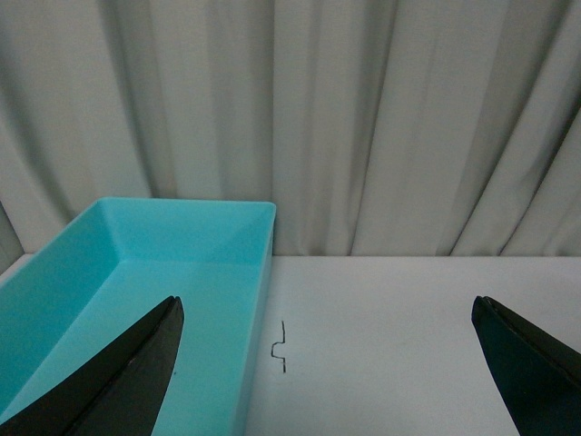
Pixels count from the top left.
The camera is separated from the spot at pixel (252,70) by 16.0 inches.
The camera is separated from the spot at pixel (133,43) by 15.7 inches.
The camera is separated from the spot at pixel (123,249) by 20.5 inches.
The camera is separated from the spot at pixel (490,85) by 16.5 inches.
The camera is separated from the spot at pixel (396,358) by 15.8 inches.
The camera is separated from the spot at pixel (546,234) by 21.3 inches.
